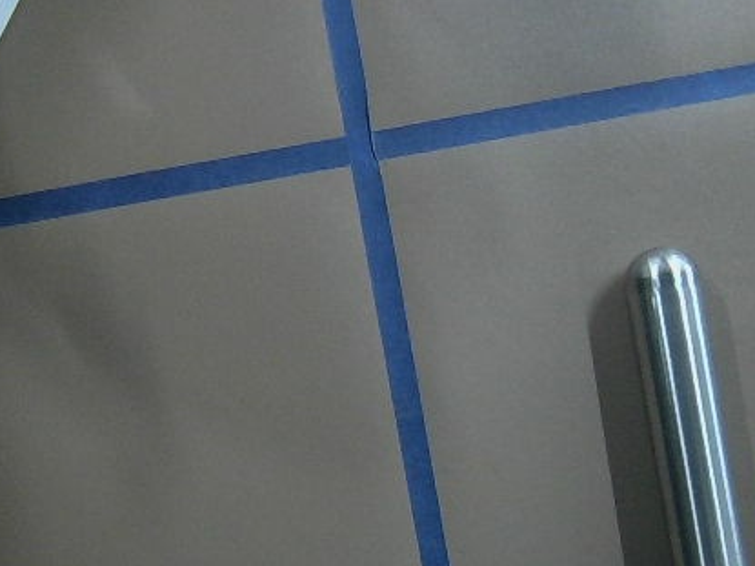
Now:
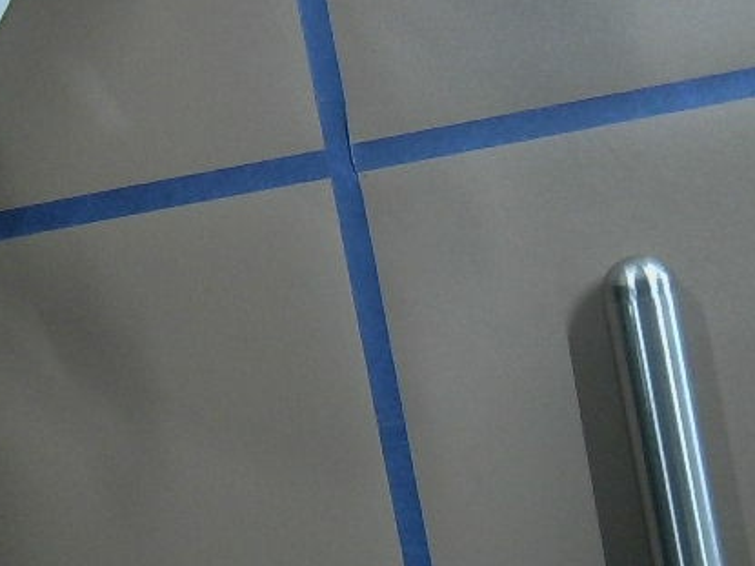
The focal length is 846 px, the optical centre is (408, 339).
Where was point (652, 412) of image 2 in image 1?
[674, 405]
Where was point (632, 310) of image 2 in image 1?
[655, 302]
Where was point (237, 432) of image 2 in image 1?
[253, 422]
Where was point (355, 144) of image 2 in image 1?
[377, 132]
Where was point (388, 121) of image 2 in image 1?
[410, 108]
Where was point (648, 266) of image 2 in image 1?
[672, 258]
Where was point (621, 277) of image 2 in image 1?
[644, 269]
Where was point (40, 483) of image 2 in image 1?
[53, 471]
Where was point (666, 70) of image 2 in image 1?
[692, 60]
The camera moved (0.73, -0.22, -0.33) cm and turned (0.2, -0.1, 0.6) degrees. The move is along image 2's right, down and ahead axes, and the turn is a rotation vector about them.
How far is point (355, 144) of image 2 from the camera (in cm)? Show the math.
Match in image 1: (377, 132)
Lens distortion: small
Corrected for the turn = (377, 132) rotated by (-0.2, 0.1, -0.6) degrees = (376, 135)
Parallax in x = 376 − 355 = 21 px
Pixels from centre = 376 − 408 = -32 px
Depth = (focal length × move right − pixels from centre × move ahead) ÷ parallax = (846 × 0.73 − (-32) × (-0.33)) ÷ 21 = (617.58 − 10.56) ÷ 21 = 607.02 ÷ 21 = 28.9 cm
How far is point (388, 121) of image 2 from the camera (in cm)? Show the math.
Match in image 1: (410, 108)
Lens distortion: small
Corrected for the turn = (410, 108) rotated by (-0.2, 0.1, -0.6) degrees = (409, 111)
Parallax in x = 409 − 388 = 21 px
Pixels from centre = 409 − 408 = 1 px
Depth = (focal length × move right − pixels from centre × move ahead) ÷ parallax = (846 × 0.73 − 1 × (-0.33)) ÷ 21 = (617.58 − (-0.33)) ÷ 21 = 617.91 ÷ 21 = 29.4 cm
